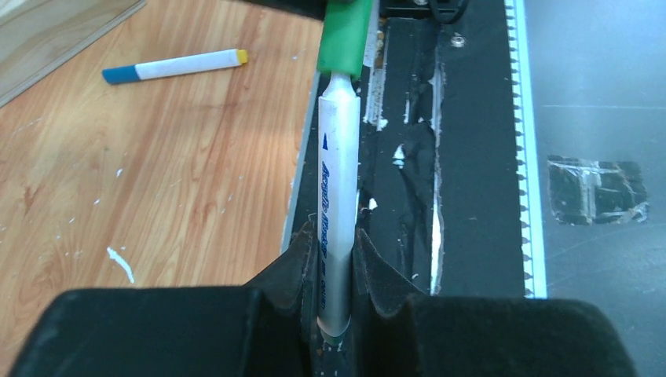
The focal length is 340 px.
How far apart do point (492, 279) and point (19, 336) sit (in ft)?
0.996

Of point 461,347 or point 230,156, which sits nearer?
point 461,347

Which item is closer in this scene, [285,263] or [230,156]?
[285,263]

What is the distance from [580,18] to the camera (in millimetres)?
266

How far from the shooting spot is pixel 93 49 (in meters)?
0.303

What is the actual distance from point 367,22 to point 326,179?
46mm

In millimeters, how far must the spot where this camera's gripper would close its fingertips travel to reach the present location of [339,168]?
54

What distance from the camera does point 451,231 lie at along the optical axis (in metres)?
0.216

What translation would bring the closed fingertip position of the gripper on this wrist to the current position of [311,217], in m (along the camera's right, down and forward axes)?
(-0.018, -0.001, 0.082)

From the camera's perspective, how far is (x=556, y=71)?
0.251 meters

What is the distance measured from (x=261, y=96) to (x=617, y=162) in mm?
257

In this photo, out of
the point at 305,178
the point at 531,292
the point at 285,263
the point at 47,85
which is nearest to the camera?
the point at 285,263

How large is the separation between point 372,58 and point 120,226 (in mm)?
229

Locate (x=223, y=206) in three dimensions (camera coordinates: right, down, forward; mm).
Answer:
(-81, 10, 238)

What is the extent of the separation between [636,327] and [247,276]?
0.753 ft

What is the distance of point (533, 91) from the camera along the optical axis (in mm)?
246

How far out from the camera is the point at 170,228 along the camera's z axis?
0.236 m

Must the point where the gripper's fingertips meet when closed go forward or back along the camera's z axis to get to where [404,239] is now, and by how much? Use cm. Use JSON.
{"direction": "forward", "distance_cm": 7.0}

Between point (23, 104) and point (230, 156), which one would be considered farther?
point (23, 104)

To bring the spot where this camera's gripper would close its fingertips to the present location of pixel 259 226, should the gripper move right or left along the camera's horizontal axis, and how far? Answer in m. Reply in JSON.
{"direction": "left", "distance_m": 0.053}

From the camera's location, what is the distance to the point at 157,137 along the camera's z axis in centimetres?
26.4

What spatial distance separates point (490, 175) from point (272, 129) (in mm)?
160

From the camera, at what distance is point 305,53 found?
28.1 centimetres

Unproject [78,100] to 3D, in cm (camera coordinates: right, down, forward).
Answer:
(-22.2, -7.8, 28.5)

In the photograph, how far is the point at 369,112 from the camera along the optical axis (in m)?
0.256

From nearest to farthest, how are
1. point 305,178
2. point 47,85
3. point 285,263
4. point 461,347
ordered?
point 461,347 < point 285,263 < point 305,178 < point 47,85

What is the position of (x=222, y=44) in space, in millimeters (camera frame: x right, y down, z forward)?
(-101, -128, 292)
